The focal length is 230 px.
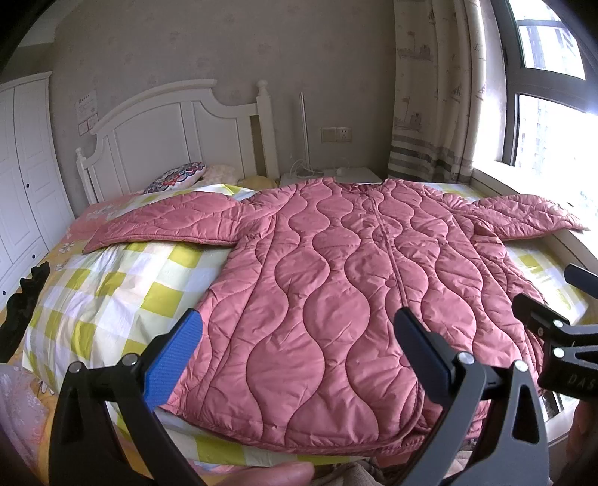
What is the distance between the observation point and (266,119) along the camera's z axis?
1.119 meters

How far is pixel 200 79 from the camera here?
981 mm

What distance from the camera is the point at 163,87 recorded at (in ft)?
3.189

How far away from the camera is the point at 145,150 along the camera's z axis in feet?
3.860

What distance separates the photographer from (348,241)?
350 mm

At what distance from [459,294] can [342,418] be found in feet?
0.681

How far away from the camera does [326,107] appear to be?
111.8cm

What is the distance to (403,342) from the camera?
9.2 centimetres

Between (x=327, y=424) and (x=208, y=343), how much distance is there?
0.148m

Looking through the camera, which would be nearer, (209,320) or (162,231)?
(209,320)

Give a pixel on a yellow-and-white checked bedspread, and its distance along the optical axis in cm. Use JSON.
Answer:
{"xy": [111, 291], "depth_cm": 26.9}

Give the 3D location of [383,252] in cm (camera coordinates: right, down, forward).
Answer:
(12.3, 0.9, 31.8)

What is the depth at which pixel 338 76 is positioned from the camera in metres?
1.019

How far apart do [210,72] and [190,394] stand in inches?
56.59

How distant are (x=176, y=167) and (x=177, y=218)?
1099 millimetres

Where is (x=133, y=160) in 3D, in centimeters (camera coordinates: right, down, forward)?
(-111.5, -58.7, 120.4)

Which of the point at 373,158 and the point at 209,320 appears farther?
the point at 373,158

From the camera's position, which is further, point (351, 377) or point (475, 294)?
point (475, 294)
